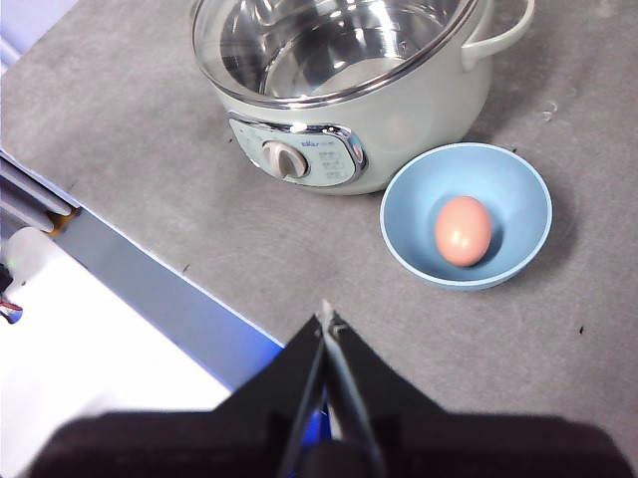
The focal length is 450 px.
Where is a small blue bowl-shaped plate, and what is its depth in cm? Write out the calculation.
Location: (510, 190)
Endpoints: (412, 160), (521, 269)
Size in the image = sqrt((521 - 412)^2 + (269 - 160)^2) = 154 px
Physical size ≈ 11.9 cm
Distance = focal length * physical size / size in the image = 450 * 11.9 / 154 = 34.8 cm
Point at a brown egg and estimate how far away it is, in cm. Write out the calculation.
Location: (464, 229)
Endpoints: (463, 196), (463, 266)
Size in the image = 266 - 196 = 70 px
Physical size ≈ 5.6 cm
Distance = focal length * physical size / size in the image = 450 * 5.6 / 70 = 36.0 cm
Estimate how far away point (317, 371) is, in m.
0.104
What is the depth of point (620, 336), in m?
0.313
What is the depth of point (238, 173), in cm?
48.3
